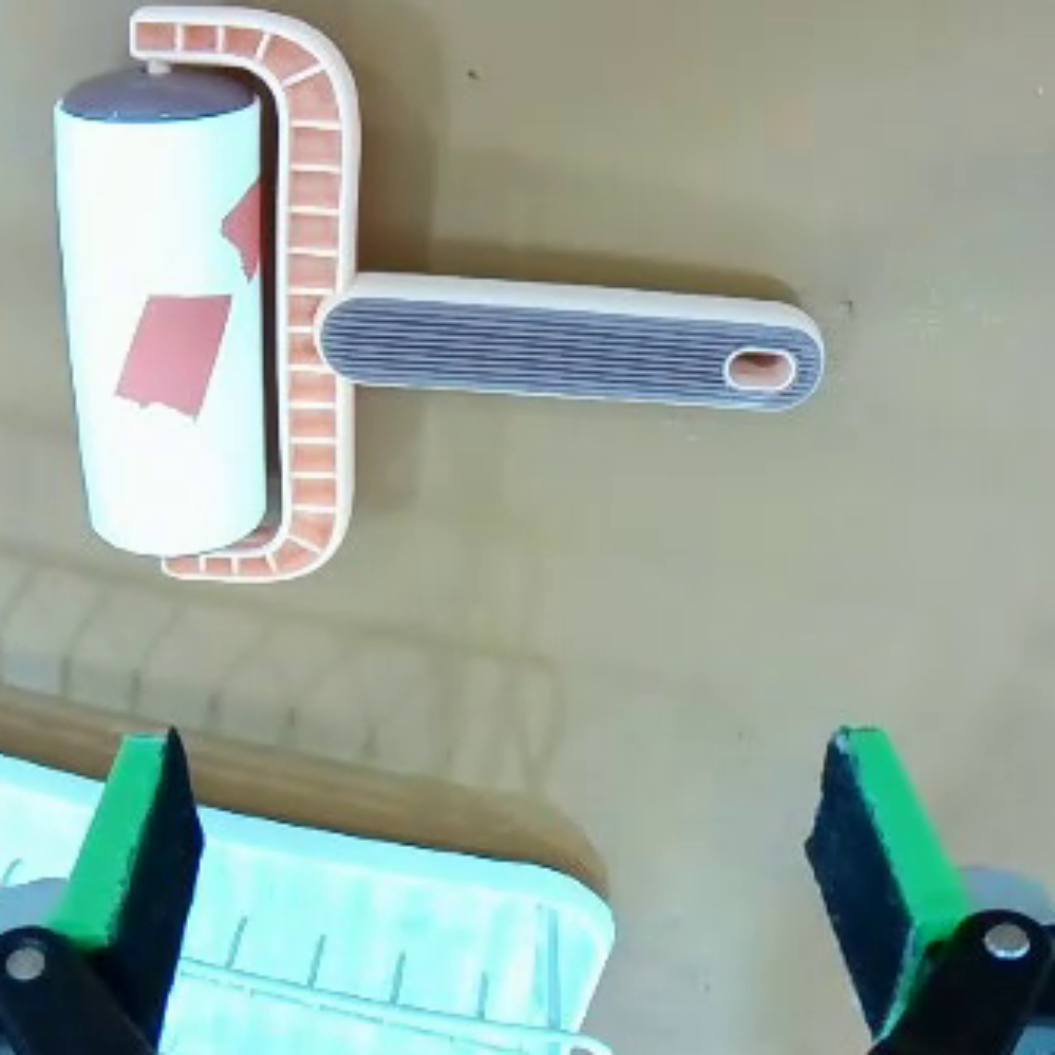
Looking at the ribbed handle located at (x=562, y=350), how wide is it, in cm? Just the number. 2.5
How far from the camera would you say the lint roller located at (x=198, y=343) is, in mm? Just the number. 235
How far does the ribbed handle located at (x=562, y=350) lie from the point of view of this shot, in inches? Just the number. 9.8
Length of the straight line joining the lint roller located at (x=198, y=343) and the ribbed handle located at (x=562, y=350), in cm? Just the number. 7.8
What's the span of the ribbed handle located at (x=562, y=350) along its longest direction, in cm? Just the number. 11.1
